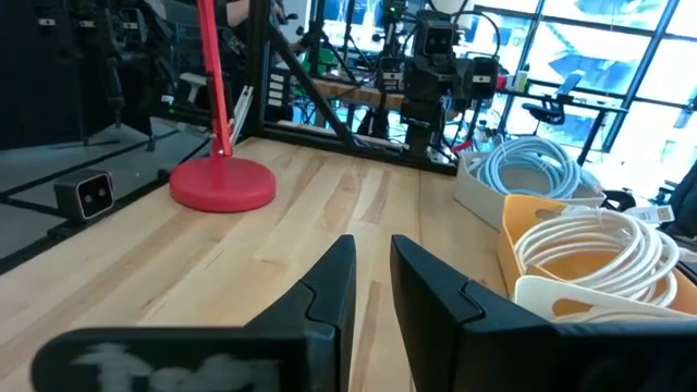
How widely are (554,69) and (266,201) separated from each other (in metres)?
4.651

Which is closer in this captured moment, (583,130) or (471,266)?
(471,266)

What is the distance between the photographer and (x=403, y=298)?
97 millimetres

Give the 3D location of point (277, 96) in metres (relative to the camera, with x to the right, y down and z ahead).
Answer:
(-0.154, -0.214, 0.777)

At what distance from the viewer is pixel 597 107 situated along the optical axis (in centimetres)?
400.2

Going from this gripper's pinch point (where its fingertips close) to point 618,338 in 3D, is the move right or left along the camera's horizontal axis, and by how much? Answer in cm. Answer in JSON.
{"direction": "right", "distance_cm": 1.7}

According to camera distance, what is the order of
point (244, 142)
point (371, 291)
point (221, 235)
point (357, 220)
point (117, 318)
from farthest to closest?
point (244, 142), point (357, 220), point (221, 235), point (371, 291), point (117, 318)

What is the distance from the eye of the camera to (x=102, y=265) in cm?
33.3

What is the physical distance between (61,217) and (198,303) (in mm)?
205

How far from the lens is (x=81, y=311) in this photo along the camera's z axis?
0.281 meters

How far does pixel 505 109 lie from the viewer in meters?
4.348

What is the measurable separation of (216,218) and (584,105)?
4747 mm

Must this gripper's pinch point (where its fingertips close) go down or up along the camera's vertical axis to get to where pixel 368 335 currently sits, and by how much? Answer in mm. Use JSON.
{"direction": "down", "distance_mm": 104}

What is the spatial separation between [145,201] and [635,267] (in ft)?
1.747

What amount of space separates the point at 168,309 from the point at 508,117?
15.518ft

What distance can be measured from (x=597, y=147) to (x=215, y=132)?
4.823 meters

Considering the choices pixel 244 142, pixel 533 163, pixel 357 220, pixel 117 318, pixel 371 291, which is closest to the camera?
pixel 117 318

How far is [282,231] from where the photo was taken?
441 millimetres

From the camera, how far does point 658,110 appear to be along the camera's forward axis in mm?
3834

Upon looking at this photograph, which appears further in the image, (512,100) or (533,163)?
(512,100)

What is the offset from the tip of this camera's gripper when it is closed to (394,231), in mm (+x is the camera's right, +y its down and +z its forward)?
(54, 33, 376)

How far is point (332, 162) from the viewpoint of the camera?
708 millimetres

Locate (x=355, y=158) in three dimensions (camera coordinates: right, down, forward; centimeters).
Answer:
(1.7, -7.5, 75.2)

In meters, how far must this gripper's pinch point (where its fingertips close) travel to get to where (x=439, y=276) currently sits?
0.032

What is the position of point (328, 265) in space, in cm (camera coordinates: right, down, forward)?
(-0.5, 1.7, 8.4)

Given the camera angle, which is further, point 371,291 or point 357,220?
point 357,220

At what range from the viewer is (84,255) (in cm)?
34.1
